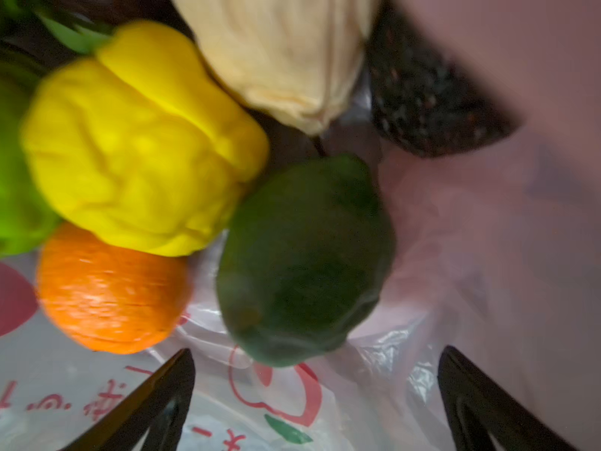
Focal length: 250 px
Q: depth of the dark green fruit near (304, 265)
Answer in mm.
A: 81
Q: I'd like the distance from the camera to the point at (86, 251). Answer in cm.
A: 10
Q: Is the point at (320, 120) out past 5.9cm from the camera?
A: Yes
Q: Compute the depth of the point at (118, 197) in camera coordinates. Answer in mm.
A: 75
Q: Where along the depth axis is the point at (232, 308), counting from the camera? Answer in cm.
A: 9
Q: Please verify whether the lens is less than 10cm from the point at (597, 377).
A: No
